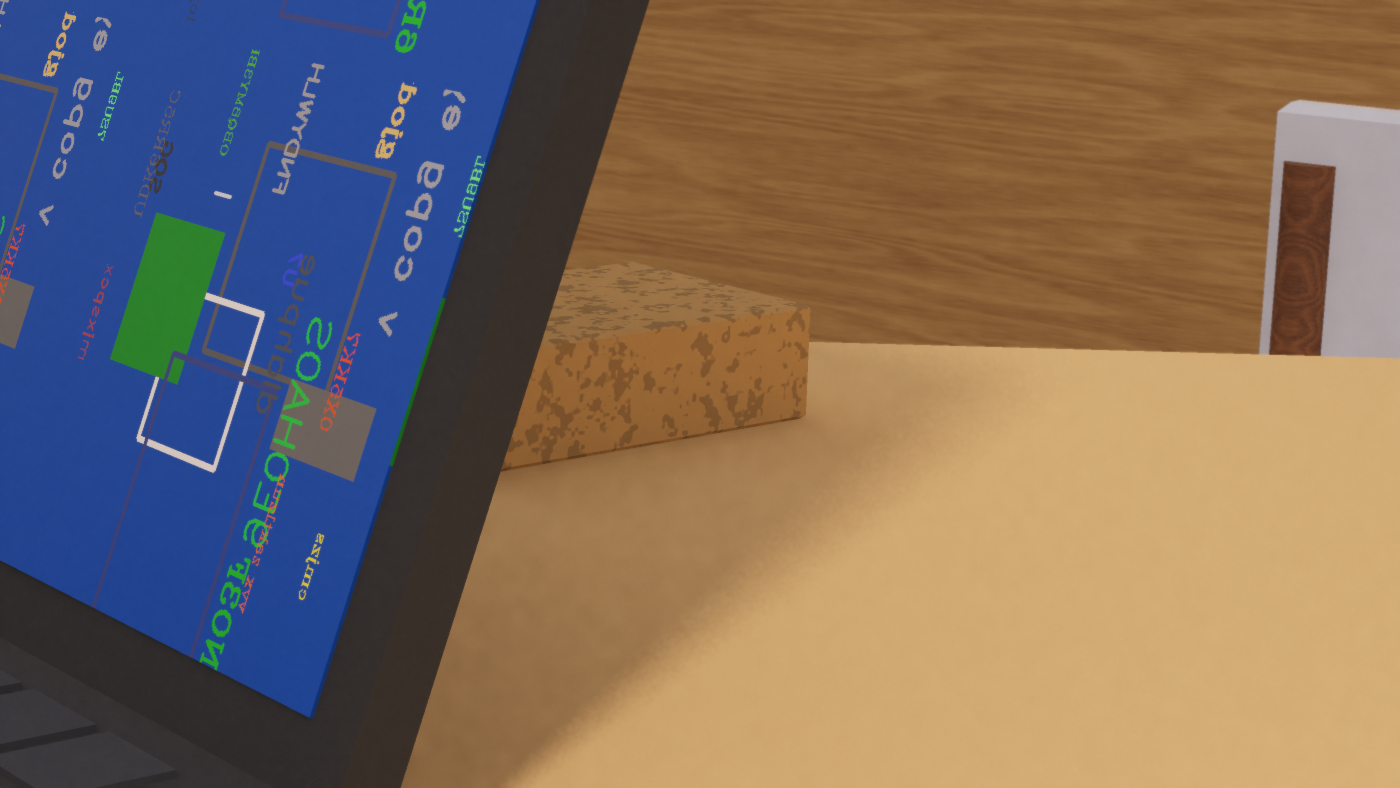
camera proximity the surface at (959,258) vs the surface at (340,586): surface at (340,586)
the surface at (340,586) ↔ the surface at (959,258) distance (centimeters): 258.2
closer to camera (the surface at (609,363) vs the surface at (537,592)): surface at (537,592)
